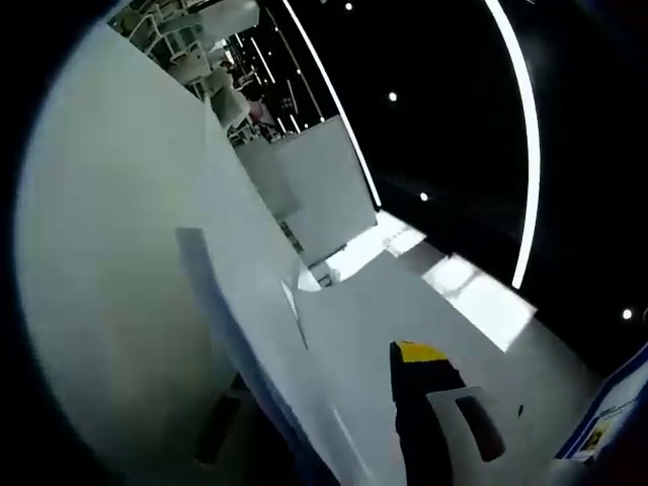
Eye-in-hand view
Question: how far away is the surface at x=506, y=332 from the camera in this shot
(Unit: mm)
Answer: Approx. 1896 mm

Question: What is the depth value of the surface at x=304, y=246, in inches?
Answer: Approx. 58.9 in

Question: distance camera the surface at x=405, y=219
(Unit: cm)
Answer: Approx. 436.1 cm

